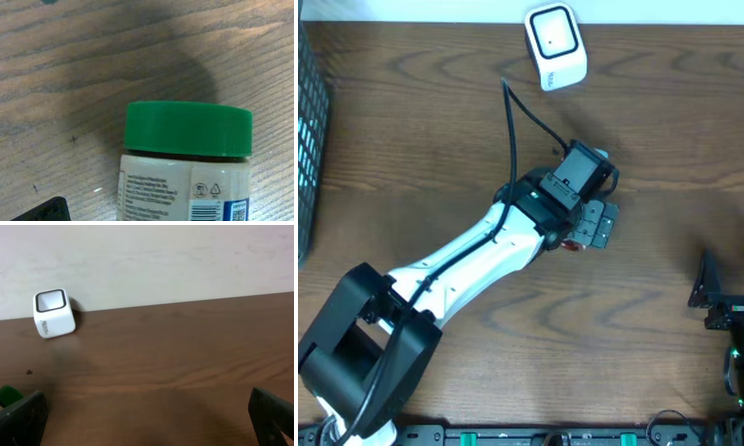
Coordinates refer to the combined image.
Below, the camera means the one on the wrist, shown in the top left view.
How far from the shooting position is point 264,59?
17.0cm

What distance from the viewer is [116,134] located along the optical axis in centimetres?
17.1

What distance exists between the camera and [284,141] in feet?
0.541

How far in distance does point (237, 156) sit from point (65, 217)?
7.3 centimetres

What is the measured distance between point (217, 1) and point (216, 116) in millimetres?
105

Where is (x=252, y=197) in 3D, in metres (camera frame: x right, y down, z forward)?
(0.070, 0.058, 0.163)

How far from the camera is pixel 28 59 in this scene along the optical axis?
0.177 metres

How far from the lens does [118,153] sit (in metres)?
0.170

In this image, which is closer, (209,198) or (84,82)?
(209,198)

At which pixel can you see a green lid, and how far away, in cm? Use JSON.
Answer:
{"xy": [189, 128], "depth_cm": 10.6}

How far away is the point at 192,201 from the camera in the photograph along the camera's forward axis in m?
0.100

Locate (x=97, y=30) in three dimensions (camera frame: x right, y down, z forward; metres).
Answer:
(-0.031, -0.051, 0.176)

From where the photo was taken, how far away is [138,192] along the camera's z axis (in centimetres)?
10.8

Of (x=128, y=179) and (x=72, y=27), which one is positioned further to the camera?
(x=72, y=27)

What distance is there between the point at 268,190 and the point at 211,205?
0.283ft

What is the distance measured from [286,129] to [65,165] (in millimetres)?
148

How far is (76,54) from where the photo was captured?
0.176 m
